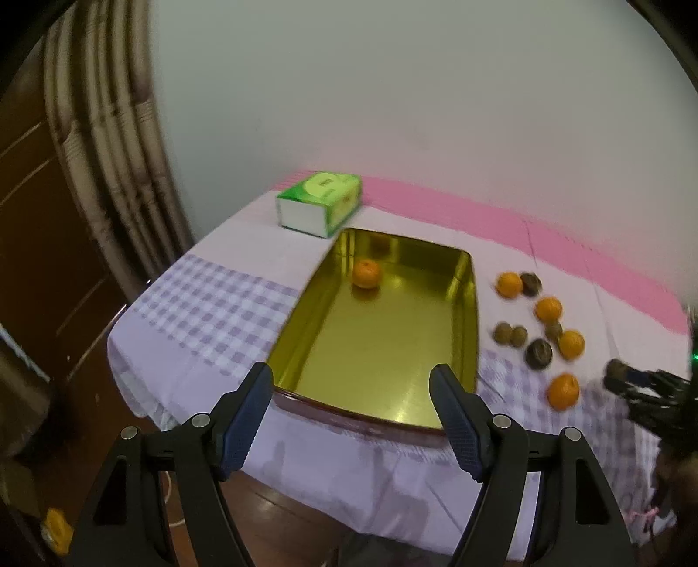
The segment joining the checked cloth near (205,305) and the gold tin near (467,332) has a length of 37 cm.
The difference in camera distance, the point at (518,141) minus the gold tin near (467,332), is 11 cm.
The picture puts the green tissue box near (321,203) at a depth of 43 cm.
The camera is separated from the point at (130,404) by 41 cm.
Checking the point at (426,408) against the checked cloth near (205,305), the farther from the camera turns out to be the checked cloth near (205,305).
Of the pair the point at (198,447) and the point at (453,117), the one farther out is the point at (453,117).
Comparing the point at (531,285) and the point at (301,466), the smaller distance from the camera belongs to the point at (301,466).
The Euclidean distance from the point at (518,141) to the green tissue box near (321,203) measures 44 cm.
